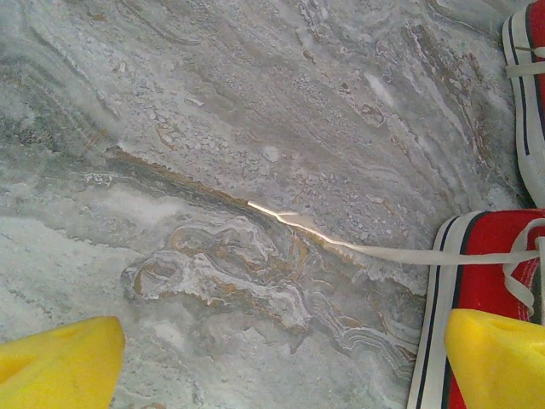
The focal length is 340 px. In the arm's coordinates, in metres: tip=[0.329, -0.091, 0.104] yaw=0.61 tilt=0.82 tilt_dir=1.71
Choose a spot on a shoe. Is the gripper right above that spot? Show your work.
Shoe: at (523, 33)
Where the gripper would land: (204, 314)
Offset right in the picture ≈ 0.298 m
Offset up in the picture ≈ 0.262 m
Picture right, in the arm's axes = (cos(yaw), sin(yaw)) = (cos(0.61), sin(0.61)) = (0.820, 0.573)
Picture up, in the arm's axes = (-sin(yaw), cos(yaw)) = (-0.573, 0.820)
Move = offset right · picture right + offset up · picture up = 0.298 · (0.820, 0.573) + 0.262 · (-0.573, 0.820) = (0.094, 0.386) m
Goal = tip + move = (0.329, -0.091) + (0.094, 0.386) = (0.423, 0.295) m
Distance to move = √(0.094² + 0.386²) = 0.397 m
Lined up (within 0.02 m)? 0.397 ≥ 0.02, so no
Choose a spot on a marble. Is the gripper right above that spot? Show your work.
Marble: at (360, 117)
Where the gripper would land: (204, 314)
Offset right in the picture ≈ 0.106 m
Offset up in the picture ≈ 0.136 m
Picture right, in the arm's axes = (cos(yaw), sin(yaw)) = (cos(0.61), sin(0.61)) = (0.820, 0.573)
Picture up, in the arm's axes = (-sin(yaw), cos(yaw)) = (-0.573, 0.820)
Move = offset right · picture right + offset up · picture up = 0.106 · (0.820, 0.573) + 0.136 · (-0.573, 0.820) = (0.009, 0.172) m
Goal = tip + move = (0.329, -0.091) + (0.009, 0.172) = (0.338, 0.081) m
Distance to move = √(0.009² + 0.172²) = 0.172 m
Lined up (within 0.02 m)? 0.172 ≥ 0.02, so no
